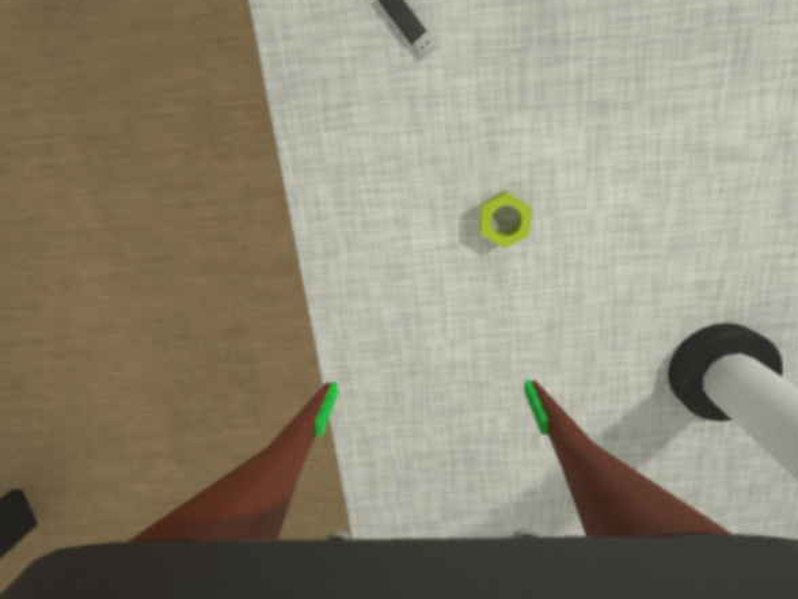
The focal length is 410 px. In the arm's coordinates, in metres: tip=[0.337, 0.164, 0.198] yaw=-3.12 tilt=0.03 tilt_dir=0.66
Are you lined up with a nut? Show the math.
Nut: at (519, 226)
Where the gripper would land: (436, 260)
Error right in the image: about 0.066 m
Error up in the image: about 0.033 m
Image right, in the arm's axes = (cos(yaw), sin(yaw)) = (cos(-3.12), sin(-3.12)) = (-1.000, -0.022)
Image up, in the arm's axes = (-sin(yaw), cos(yaw)) = (0.022, -1.000)
Move = error right * image right + error up * image up = 0.066 * (-1.000, -0.022) + 0.033 * (0.022, -1.000) = (-0.065, -0.034) m
New position = tip + move = (0.337, 0.164) + (-0.065, -0.034) = (0.272, 0.130) m
Distance to move = sqrt((-0.065)^2 + (-0.034)^2) = 0.073 m
Lined up (within 0.02 m)? 0.073 >= 0.02, so no
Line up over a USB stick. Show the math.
USB stick: at (406, 21)
Where the gripper would land: (436, 260)
Error right in the image: about -0.021 m
Error up in the image: about 0.180 m
Image right, in the arm's axes = (cos(yaw), sin(yaw)) = (cos(-3.12), sin(-3.12)) = (-1.000, -0.022)
Image up, in the arm's axes = (-sin(yaw), cos(yaw)) = (0.022, -1.000)
Move = error right * image right + error up * image up = -0.021 * (-1.000, -0.022) + 0.180 * (0.022, -1.000) = (0.025, -0.180) m
New position = tip + move = (0.337, 0.164) + (0.025, -0.180) = (0.362, -0.016) m
Distance to move = sqrt(0.025^2 + (-0.180)^2) = 0.182 m
Lined up before moving (within 0.02 m)? 0.182 >= 0.02, so no
